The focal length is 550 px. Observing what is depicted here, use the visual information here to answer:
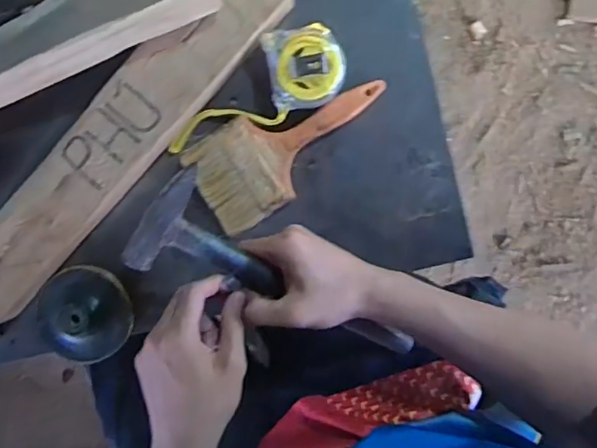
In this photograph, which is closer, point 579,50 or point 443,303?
point 443,303

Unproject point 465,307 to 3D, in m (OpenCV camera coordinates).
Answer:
(0.133, 0.066, 0.445)

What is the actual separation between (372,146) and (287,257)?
14.1cm

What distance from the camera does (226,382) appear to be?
0.42m

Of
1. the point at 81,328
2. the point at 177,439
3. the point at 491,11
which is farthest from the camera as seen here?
the point at 491,11

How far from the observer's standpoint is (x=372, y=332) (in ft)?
1.71

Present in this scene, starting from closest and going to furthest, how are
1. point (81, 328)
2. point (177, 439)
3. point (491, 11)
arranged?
point (177, 439) → point (81, 328) → point (491, 11)

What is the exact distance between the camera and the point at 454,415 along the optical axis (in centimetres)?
48.0

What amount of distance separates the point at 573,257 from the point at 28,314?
112.6cm

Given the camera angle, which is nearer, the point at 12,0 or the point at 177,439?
the point at 177,439

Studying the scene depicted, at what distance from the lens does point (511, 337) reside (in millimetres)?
437

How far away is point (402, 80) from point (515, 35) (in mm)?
868

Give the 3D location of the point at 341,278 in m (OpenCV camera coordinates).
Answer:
(0.035, 0.044, 0.452)

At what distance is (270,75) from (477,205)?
0.89 meters

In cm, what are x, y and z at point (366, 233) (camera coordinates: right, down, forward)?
(6.3, 0.9, 52.1)

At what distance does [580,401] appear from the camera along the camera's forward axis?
1.373 feet

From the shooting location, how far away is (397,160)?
0.51 metres

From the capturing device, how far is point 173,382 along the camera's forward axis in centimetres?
40.8

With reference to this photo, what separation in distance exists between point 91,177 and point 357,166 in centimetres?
24.2

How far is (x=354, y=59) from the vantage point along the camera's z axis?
515 millimetres

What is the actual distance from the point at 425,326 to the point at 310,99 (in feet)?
0.71

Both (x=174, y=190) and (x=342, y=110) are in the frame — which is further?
(x=342, y=110)

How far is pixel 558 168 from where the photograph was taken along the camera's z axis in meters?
1.25
